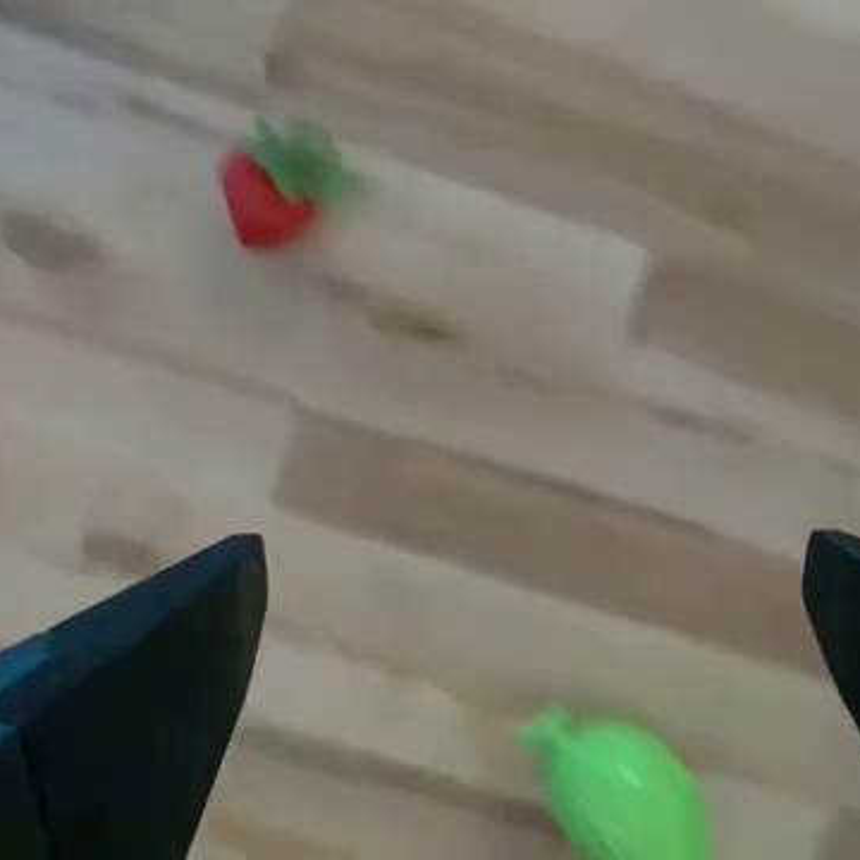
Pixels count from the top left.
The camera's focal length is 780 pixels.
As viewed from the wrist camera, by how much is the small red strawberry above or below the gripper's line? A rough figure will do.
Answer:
Moving 45 mm up aligns it.
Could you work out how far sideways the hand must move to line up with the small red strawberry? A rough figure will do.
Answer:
71 mm to the left, more or less.
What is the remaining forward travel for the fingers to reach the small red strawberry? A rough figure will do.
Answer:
Roughly 174 mm ahead of the tips.
